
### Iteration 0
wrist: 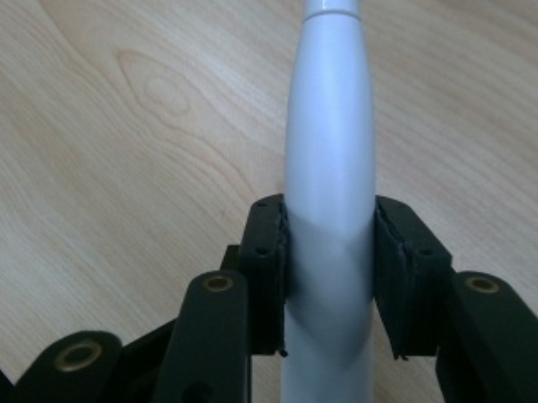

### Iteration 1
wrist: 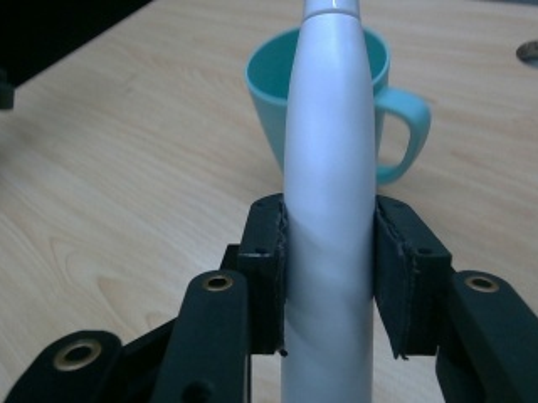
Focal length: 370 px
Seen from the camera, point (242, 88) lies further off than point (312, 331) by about 0.299 m.
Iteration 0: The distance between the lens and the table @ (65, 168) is 0.168 m.
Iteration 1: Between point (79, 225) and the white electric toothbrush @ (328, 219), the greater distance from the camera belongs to point (79, 225).
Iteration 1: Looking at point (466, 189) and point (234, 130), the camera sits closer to point (466, 189).
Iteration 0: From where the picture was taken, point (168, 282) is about 0.152 m away.
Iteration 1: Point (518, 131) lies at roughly 0.272 m from the camera.
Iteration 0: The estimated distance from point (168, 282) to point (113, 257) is 0.027 m.
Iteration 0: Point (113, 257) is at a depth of 0.158 m.
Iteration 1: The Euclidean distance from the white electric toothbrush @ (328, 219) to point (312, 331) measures 0.029 m.
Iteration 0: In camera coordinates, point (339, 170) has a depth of 0.089 m.
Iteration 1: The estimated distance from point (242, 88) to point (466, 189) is 0.245 m.
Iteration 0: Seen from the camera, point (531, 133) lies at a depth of 0.137 m.
